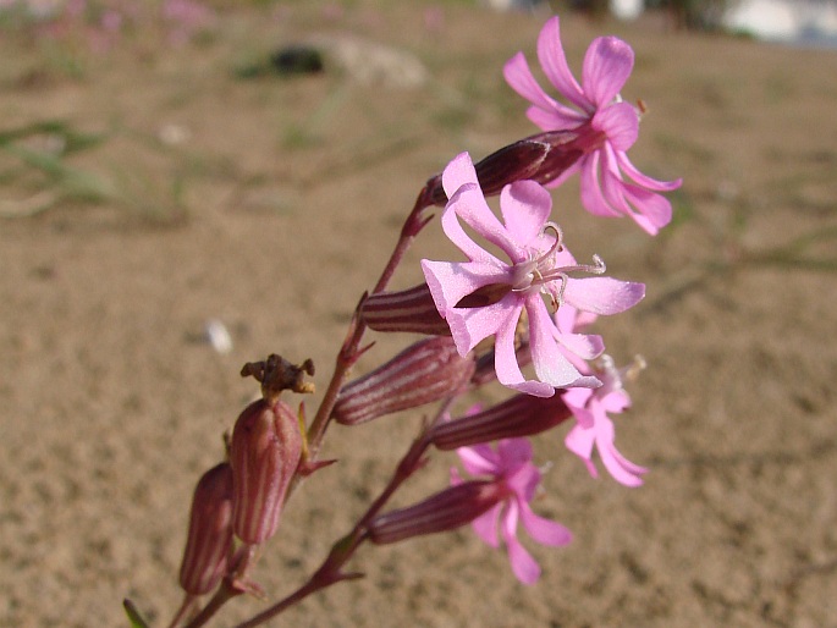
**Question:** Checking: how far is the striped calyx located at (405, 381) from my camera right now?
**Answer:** The striped calyx located at (405, 381) is at a depth of 117 mm.

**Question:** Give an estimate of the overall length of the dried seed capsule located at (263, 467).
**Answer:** The actual length of the dried seed capsule located at (263, 467) is close to 12 mm.

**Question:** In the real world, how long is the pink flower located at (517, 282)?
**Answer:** From one end to the other, the pink flower located at (517, 282) is roughly 21 mm.

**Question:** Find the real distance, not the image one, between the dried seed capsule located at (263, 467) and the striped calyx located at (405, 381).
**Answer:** The Euclidean distance from the dried seed capsule located at (263, 467) to the striped calyx located at (405, 381) measures 15 mm.

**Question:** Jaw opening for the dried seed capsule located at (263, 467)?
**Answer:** The dried seed capsule located at (263, 467) measures 5 mm across.

